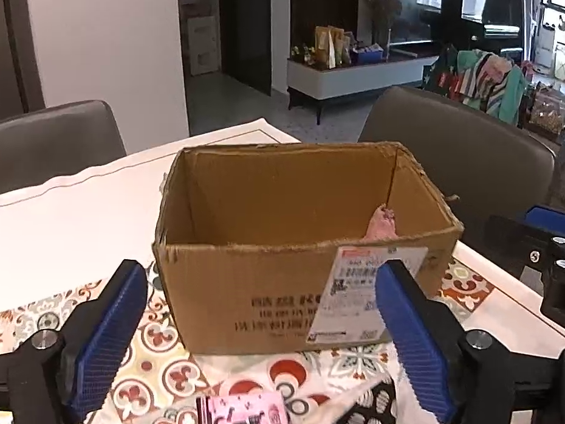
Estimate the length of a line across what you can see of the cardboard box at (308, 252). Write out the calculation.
Real size ≈ 20.1 cm
Endpoints: (306, 144), (310, 349)
Size in pixels = √((310 − 306)² + (349 − 144)²) = 205 px
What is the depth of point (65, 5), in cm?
113.6
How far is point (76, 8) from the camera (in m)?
1.166
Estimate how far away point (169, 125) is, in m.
1.582
